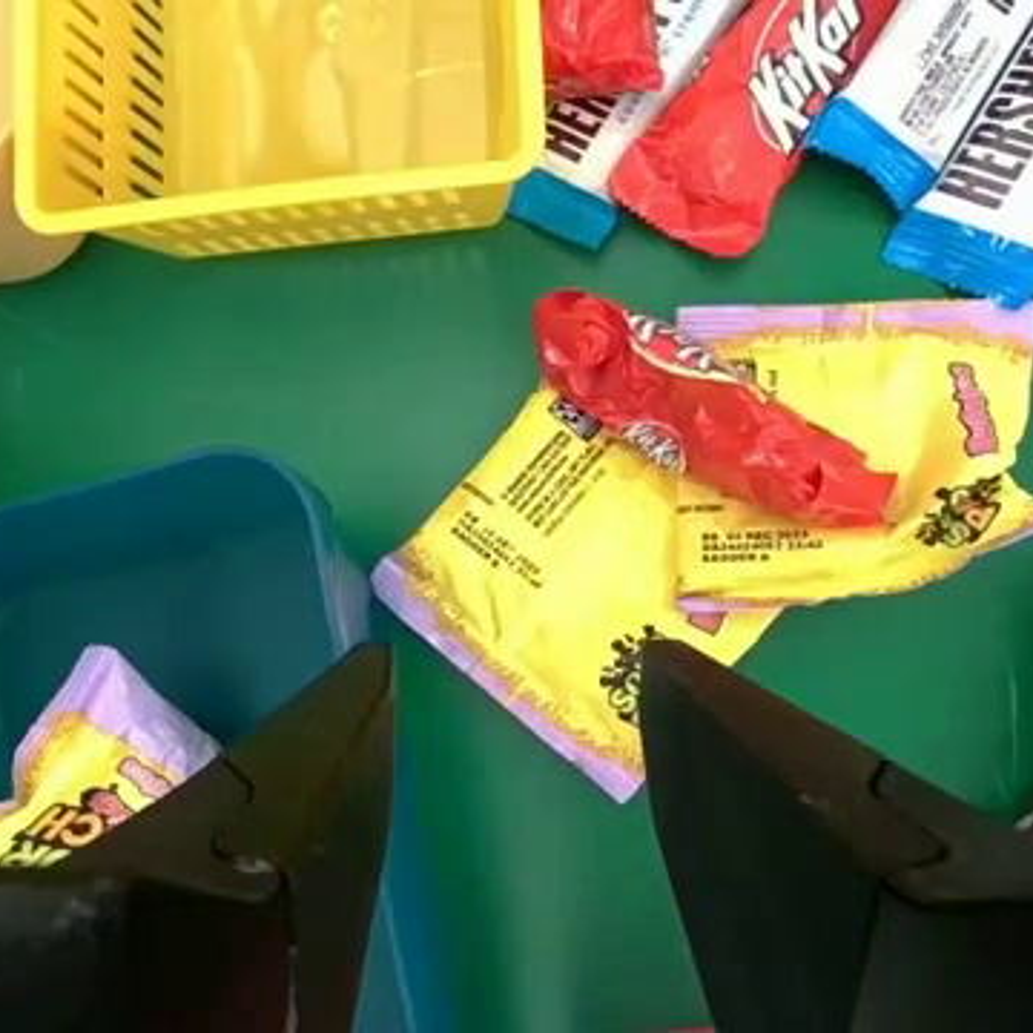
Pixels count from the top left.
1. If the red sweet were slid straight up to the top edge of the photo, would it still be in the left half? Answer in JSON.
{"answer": "no"}
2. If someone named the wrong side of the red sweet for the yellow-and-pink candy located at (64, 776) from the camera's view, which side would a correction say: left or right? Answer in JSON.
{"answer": "left"}
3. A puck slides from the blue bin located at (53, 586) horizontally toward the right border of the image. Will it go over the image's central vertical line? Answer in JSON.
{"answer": "yes"}
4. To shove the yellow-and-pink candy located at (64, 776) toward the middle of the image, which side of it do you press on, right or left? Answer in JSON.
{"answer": "left"}
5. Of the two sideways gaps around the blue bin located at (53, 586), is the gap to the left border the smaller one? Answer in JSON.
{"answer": "yes"}
